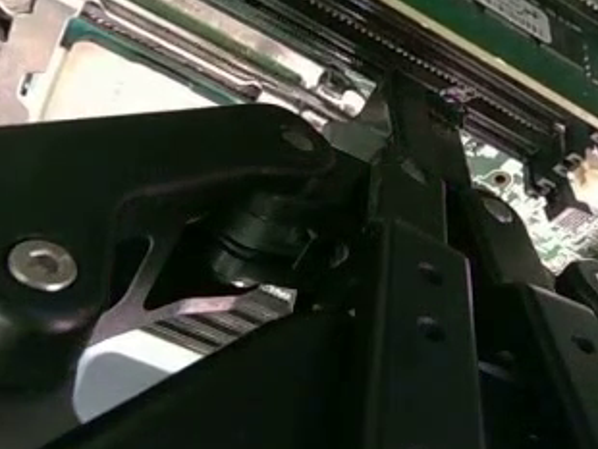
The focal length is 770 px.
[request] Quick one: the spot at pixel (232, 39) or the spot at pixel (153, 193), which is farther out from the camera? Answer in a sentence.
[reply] The spot at pixel (232, 39) is further.
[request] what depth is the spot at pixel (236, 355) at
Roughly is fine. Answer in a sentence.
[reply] Its depth is about 8 cm.
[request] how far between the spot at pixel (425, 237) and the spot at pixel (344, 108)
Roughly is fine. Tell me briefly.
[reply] Estimated: 7 cm.
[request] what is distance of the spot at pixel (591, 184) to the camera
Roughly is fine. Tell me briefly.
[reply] About 15 cm from the camera.
